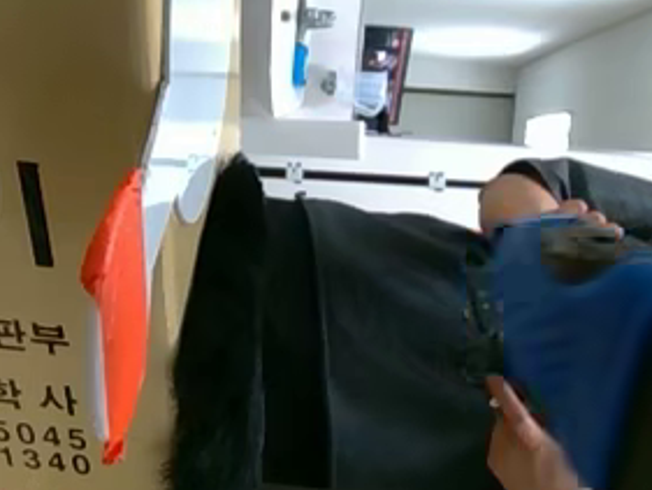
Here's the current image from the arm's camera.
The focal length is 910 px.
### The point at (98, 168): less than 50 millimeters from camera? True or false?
False.

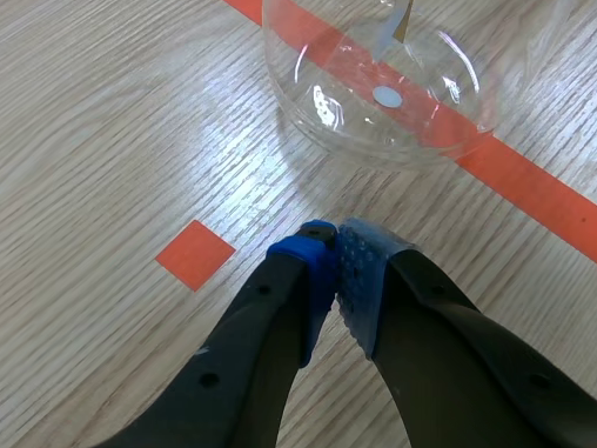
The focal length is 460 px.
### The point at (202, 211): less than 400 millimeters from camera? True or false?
True.

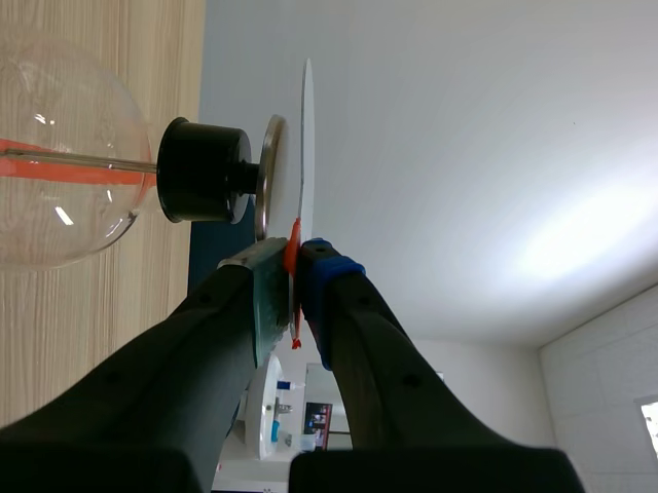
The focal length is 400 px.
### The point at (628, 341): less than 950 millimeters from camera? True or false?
False.

